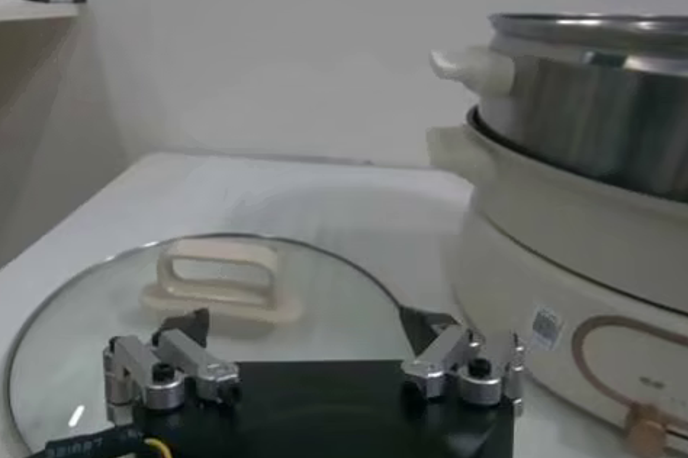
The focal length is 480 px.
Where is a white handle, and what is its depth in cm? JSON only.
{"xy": [472, 65], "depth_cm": 29.3}
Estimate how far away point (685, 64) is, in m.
0.201
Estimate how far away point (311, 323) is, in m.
0.363
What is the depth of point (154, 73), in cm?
69.2
